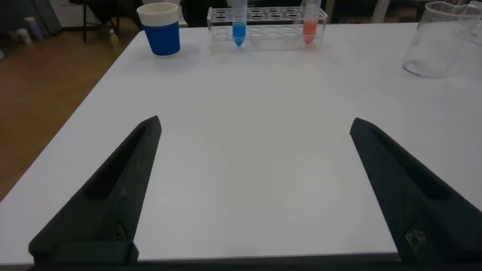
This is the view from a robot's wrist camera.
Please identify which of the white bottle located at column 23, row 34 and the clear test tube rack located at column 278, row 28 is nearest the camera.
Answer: the clear test tube rack
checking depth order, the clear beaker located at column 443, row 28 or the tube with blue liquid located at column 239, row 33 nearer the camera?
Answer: the clear beaker
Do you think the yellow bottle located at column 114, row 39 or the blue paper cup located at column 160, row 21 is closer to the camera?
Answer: the blue paper cup
